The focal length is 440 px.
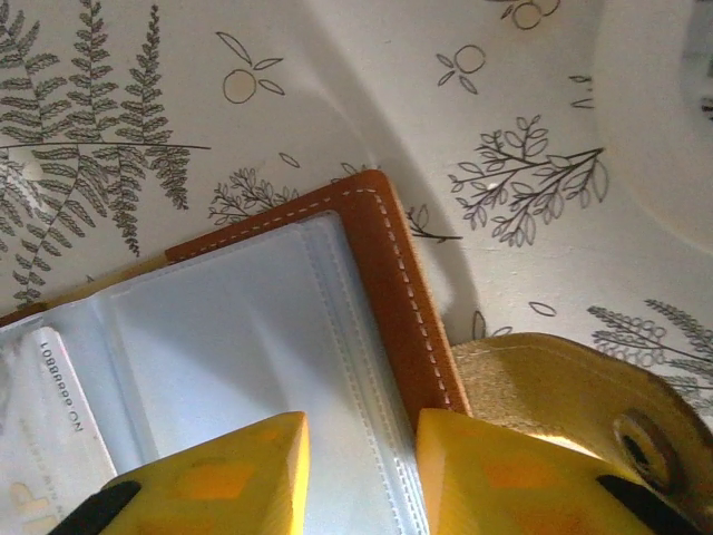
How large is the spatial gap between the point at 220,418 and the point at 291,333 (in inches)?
1.15

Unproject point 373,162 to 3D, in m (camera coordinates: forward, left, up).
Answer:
(0.095, -0.003, 0.023)

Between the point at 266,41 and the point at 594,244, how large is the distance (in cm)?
8.3

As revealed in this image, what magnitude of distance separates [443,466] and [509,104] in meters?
0.068

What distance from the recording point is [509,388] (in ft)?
0.300

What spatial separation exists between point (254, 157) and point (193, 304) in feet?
0.125

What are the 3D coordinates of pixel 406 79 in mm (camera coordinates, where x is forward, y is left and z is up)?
(91, -10, 39)

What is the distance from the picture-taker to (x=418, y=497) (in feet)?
0.322

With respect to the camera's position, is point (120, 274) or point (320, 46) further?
point (120, 274)

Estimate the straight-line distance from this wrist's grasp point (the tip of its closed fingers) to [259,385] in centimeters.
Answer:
2.8

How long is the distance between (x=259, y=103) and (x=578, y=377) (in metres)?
0.091

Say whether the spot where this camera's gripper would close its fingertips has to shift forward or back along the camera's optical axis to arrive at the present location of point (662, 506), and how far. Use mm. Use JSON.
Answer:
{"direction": "back", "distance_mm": 36}

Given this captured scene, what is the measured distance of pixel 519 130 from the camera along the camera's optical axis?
8.6 cm

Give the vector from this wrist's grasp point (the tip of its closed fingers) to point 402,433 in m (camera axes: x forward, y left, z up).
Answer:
(0.004, -0.008, -0.002)

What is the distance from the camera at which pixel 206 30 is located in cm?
10.2

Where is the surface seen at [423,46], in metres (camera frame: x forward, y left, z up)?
(0.089, -0.013, 0.046)

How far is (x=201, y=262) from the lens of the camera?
0.104m

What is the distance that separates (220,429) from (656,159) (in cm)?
11.1

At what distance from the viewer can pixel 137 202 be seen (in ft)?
0.369

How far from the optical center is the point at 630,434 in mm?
81

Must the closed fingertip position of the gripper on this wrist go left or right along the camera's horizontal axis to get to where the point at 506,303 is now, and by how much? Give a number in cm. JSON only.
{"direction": "right", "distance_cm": 2.9}

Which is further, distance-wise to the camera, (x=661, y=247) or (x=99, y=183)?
(x=99, y=183)

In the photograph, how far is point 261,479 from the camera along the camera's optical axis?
2.56 inches

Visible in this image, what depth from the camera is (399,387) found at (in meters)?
0.097

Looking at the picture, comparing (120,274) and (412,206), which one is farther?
(120,274)
